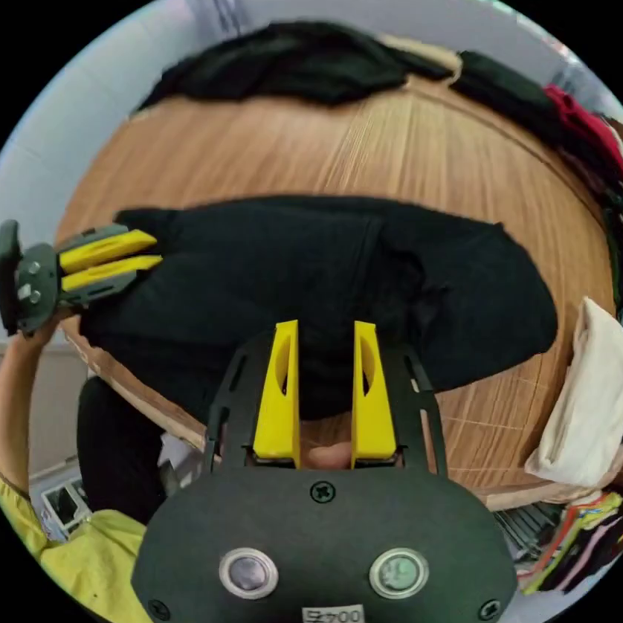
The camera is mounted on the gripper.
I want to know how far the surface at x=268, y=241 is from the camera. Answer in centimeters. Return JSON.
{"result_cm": 23.0}
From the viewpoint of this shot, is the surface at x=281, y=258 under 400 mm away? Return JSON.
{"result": true}
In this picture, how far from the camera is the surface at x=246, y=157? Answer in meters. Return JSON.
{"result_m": 0.313}
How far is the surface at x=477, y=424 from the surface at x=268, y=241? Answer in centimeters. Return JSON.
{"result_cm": 35.8}
